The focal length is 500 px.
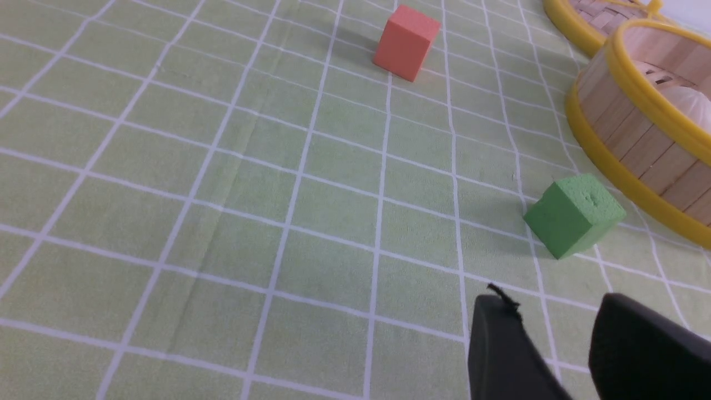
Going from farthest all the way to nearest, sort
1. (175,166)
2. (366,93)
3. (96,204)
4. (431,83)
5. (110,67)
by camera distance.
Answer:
(431,83)
(366,93)
(110,67)
(175,166)
(96,204)

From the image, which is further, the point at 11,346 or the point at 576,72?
the point at 576,72

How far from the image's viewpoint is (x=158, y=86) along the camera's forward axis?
0.291m

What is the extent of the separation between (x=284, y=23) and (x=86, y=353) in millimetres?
277

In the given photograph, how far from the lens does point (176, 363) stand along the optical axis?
19.2 centimetres

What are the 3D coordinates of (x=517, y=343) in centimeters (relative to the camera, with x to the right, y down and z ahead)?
(3.0, 2.5, 9.4)

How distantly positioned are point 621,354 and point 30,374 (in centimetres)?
18.3

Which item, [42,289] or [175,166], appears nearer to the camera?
[42,289]

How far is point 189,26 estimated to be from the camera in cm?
33.8

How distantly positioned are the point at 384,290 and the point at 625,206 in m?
0.218

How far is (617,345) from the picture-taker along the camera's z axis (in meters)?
0.103

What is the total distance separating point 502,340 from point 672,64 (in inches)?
19.94

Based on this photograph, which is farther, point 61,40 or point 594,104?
point 594,104

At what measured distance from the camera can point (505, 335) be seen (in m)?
0.096

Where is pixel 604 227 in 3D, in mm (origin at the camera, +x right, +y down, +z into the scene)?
(141, 12, 290)

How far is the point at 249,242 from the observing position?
9.42 inches

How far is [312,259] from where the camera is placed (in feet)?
0.799

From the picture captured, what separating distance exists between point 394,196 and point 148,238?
13.5 centimetres

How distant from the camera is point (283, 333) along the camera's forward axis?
214 millimetres

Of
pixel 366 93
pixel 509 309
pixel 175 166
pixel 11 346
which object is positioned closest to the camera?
pixel 509 309

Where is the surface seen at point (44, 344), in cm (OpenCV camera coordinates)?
(-11.3, 5.0, 18.2)

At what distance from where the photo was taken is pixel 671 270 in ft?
1.079

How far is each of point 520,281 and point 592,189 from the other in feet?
0.241
